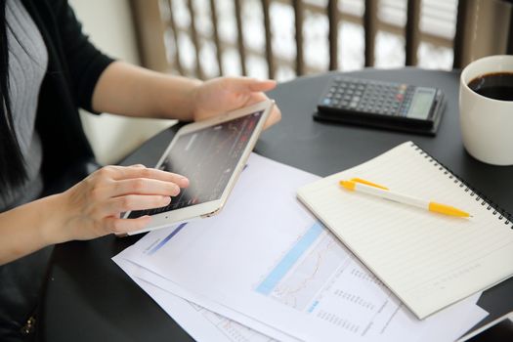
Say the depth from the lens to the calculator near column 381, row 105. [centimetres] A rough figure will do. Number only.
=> 101
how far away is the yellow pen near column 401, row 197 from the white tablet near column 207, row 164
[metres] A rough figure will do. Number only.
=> 0.21
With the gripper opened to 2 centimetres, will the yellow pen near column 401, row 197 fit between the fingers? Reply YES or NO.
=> YES
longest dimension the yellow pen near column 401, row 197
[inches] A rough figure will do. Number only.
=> 5
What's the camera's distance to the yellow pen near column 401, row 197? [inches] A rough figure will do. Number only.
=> 34
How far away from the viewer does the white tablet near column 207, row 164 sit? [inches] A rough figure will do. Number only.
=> 37
